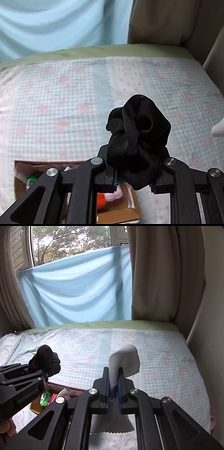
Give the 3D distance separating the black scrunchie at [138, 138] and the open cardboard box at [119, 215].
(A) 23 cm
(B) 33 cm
B
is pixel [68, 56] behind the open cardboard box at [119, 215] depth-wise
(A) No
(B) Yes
B
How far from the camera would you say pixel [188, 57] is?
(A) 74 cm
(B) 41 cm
A
